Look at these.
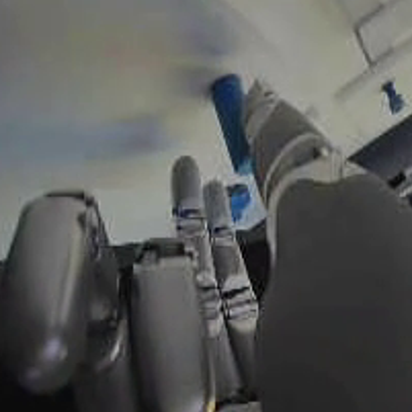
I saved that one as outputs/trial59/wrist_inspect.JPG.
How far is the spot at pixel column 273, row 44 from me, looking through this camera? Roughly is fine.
~14 cm

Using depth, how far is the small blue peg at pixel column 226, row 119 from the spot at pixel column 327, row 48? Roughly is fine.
~8 cm

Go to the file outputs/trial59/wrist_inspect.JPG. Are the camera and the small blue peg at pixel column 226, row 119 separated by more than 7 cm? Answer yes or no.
yes

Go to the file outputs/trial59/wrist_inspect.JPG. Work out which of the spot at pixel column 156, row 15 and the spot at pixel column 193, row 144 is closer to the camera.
the spot at pixel column 156, row 15

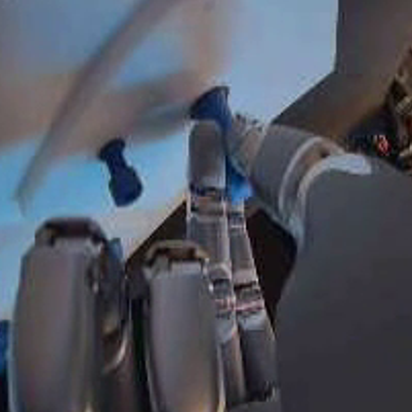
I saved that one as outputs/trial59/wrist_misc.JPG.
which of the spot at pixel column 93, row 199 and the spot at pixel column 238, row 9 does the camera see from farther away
the spot at pixel column 93, row 199

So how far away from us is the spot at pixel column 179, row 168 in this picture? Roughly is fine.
~20 cm

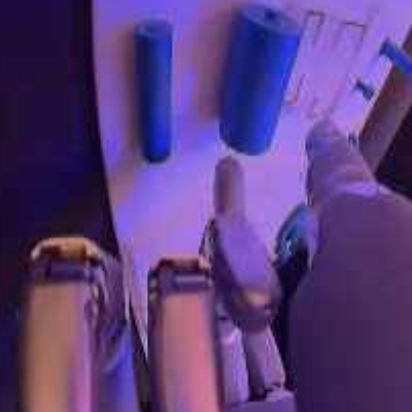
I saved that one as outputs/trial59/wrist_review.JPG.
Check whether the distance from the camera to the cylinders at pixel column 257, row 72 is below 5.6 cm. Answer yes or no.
no

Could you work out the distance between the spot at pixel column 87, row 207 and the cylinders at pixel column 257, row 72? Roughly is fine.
~10 cm

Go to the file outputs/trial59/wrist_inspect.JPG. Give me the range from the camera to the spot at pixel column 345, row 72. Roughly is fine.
~17 cm

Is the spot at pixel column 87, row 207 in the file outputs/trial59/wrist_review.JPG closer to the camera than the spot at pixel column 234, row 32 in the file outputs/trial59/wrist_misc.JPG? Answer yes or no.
no

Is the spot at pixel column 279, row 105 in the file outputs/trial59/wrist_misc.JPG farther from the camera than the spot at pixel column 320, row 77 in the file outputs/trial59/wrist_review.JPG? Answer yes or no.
yes

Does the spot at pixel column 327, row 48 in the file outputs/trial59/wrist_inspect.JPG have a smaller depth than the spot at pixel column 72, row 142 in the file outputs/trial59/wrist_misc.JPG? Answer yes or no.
no

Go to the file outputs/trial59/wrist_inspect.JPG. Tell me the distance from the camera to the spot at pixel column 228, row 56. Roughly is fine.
~14 cm

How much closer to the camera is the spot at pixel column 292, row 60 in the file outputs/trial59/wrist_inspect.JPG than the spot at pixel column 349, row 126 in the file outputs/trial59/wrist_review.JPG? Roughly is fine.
17 cm

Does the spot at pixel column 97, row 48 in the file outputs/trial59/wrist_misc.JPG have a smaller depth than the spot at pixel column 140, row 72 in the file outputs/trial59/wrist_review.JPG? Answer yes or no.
yes

